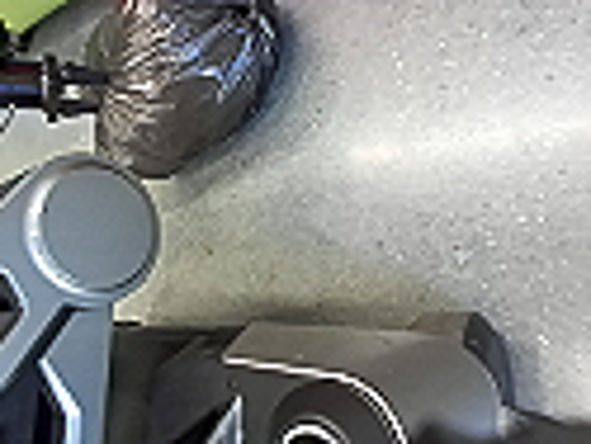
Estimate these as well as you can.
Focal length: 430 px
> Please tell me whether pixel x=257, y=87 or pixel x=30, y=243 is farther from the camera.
That would be pixel x=257, y=87.
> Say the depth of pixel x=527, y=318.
42.7 cm, roughly.
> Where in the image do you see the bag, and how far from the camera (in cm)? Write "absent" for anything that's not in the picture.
x=191, y=77, 57.0 cm
